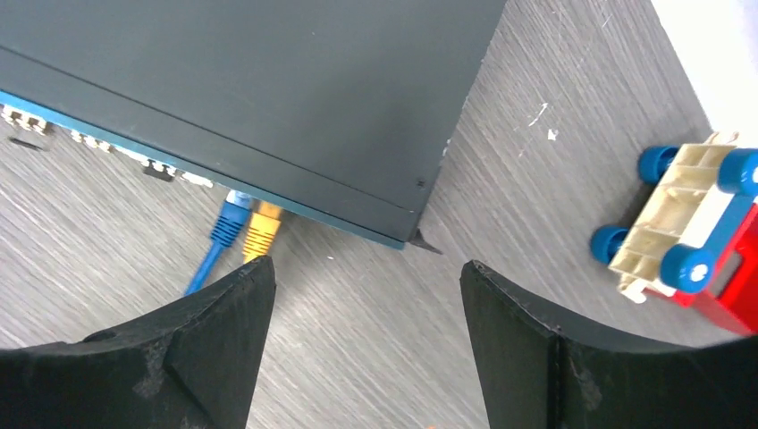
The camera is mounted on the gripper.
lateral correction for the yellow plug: left
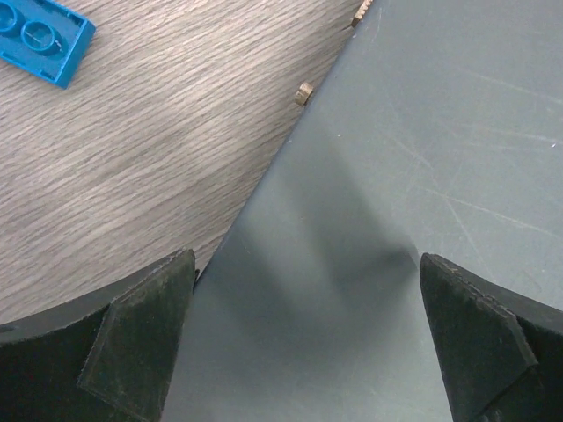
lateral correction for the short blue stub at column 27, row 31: left
